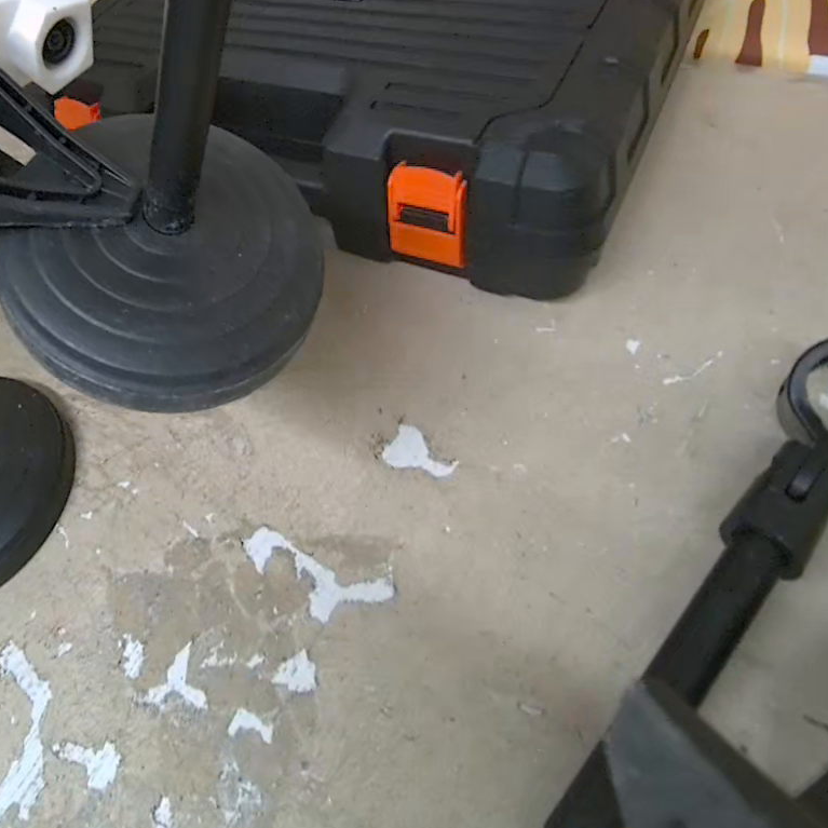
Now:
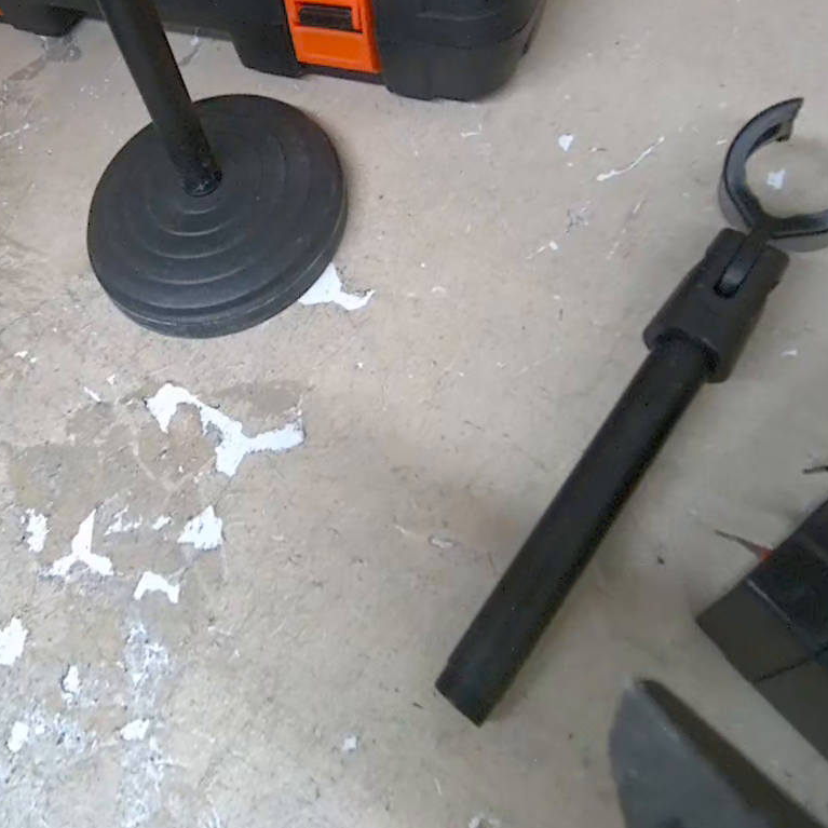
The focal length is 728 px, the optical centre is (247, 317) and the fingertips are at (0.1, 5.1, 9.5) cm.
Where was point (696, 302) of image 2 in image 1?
[769, 503]
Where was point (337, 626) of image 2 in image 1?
[429, 783]
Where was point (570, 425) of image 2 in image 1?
[651, 608]
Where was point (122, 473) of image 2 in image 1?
[218, 608]
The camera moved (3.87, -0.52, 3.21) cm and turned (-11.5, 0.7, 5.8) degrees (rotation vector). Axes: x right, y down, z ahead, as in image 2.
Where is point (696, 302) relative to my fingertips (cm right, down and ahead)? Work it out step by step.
In image 1: (769, 503)
Lens distortion: small
Corrected for the turn = (769, 503) rotated by (11.5, -0.7, -5.8) degrees = (752, 301)
Shift in x = 752 - 696 = 56 px
Pixels from centre = 752 - 247 = 505 px
Depth = (focal length × move right - pixels from centre × move ahead) / shift = (728 × 3.87 - 505 × 3.21) / 56 = (2817.36 - 1621.05) / 56 = 1196.31 / 56 = 21.4 cm
Right of the camera = (x - centre x) × depth / focal length = (696 - 247) × 21.4 / 728 = 13.2 cm
Down from the camera = (y - centre y) × depth / focal length = (302 - 317) × 21.4 / 728 = -0.4 cm
Offset = (right, down, depth) - fingertips = (13.2, -0.4, 21.4) - (0.1, 5.1, 9.5) = (13.1, -5.5, 11.9) cm
Between the fingers? no
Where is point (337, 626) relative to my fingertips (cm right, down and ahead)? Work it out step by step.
In image 1: (429, 783)
Lens distortion: small
Corrected for the turn = (429, 783) rotated by (11.5, -0.7, -5.8) degrees = (437, 580)
Shift in x = 437 - 337 = 100 px
Pixels from centre = 437 - 247 = 190 px
Depth = (focal length × move right - pixels from centre × move ahead) / shift = (728 × 3.87 - 190 × 3.21) / 100 = (2817.36 - 609.9) / 100 = 2207.46 / 100 = 22.1 cm
Right of the camera ≈ 2.7 cm
Down from the camera ≈ 8.8 cm
Offset = (right, down, depth) - fingertips = (2.7, 8.8, 22.1) - (0.1, 5.1, 9.5) = (2.6, 3.7, 12.6) cm
Between the fingers? no
